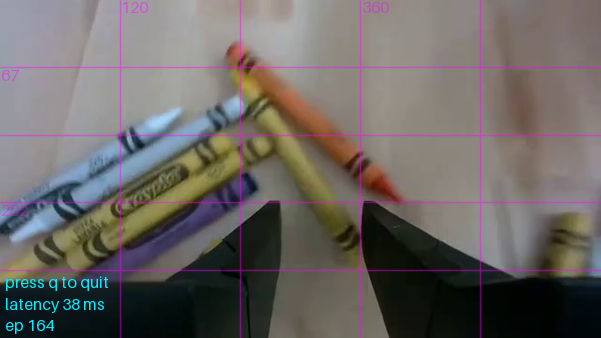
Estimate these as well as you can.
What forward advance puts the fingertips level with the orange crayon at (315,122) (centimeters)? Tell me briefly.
Approx. 2.2 cm.

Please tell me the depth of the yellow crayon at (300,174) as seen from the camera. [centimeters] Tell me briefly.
It's about 11.5 cm away.

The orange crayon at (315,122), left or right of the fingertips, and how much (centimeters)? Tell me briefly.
About 0.4 cm left.

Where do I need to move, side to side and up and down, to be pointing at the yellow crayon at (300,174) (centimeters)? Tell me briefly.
Slide 1.0 cm left and 1.3 cm up.

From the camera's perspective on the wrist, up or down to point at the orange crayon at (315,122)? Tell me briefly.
Up in the wrist-cam view.

